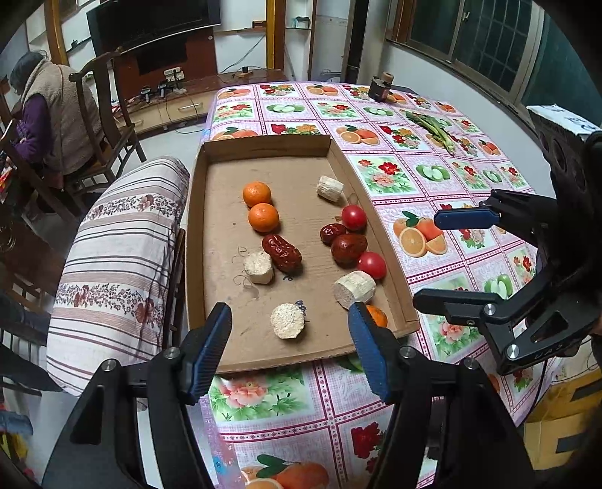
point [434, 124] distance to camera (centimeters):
45
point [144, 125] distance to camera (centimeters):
163
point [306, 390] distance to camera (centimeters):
18
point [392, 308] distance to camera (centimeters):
23
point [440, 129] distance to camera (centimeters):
44
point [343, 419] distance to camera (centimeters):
17
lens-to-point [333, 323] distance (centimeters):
22
